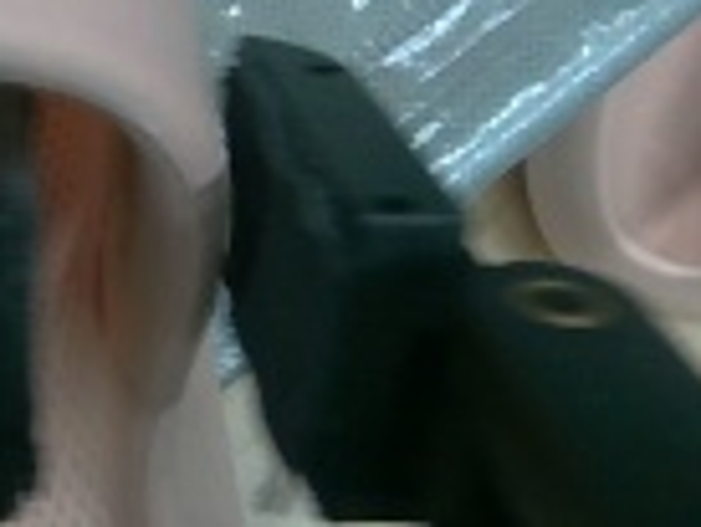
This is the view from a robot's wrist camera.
The estimated depth of the surface at (493, 53) from the camera is 0.168 meters.
Measured from the camera, the surface at (268, 524) is 0.343 meters away.
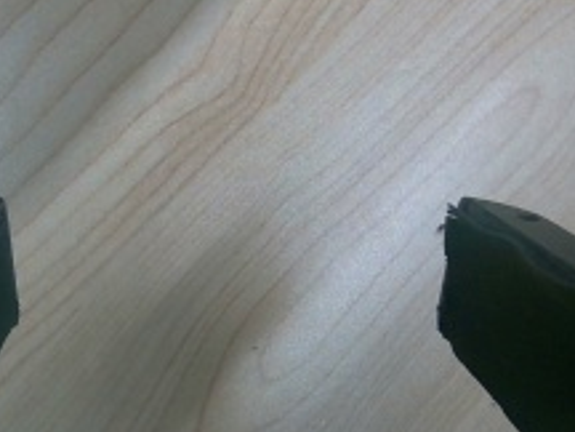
The estimated depth of the surface at (416, 30) from the camera is 0.158 meters.
Measured from the camera, the surface at (533, 12) is 0.167 meters away.
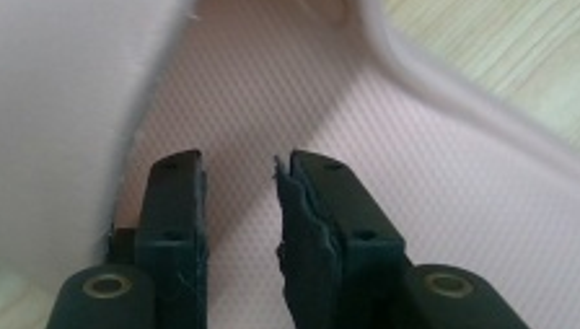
The estimated depth of the surface at (242, 211) from the camera is 0.152 meters.
Measured from the camera, the surface at (314, 242) is 0.091 meters away.
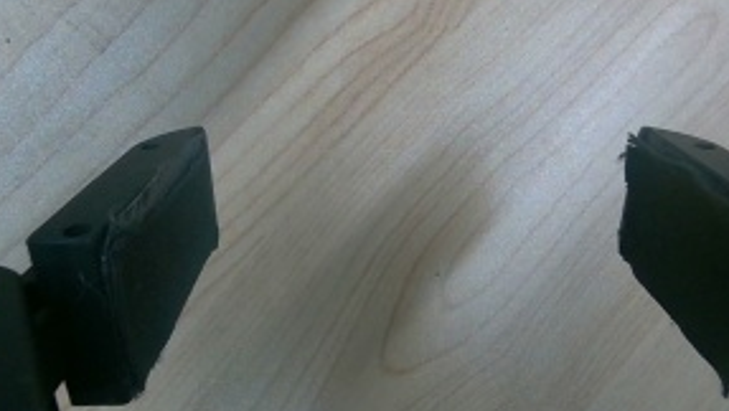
The estimated depth of the surface at (285, 112) from the camera is 0.131 meters.
Measured from the camera, the surface at (354, 26) is 0.131 meters away.
